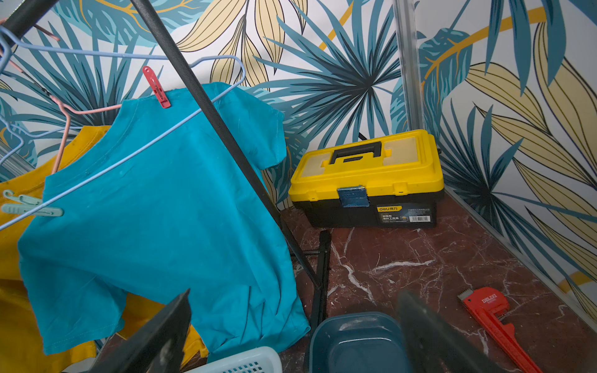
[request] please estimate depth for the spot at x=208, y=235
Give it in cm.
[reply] 42.1 cm.
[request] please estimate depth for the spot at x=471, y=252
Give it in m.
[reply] 0.432 m.
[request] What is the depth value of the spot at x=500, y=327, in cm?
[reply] 32.4 cm.
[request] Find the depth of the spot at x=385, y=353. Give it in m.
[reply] 0.368 m.
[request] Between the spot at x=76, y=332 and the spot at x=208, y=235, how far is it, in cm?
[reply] 24.9 cm.
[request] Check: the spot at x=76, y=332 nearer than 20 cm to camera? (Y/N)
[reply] N.
